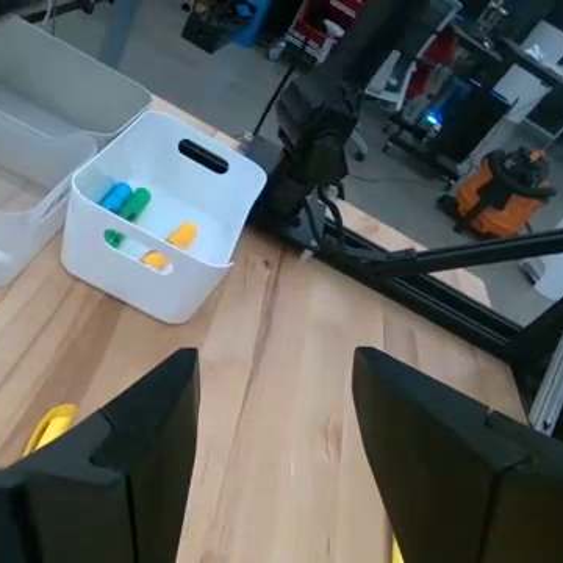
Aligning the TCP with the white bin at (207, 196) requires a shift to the left.
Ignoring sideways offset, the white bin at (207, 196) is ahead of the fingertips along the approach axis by 17.3 inches.
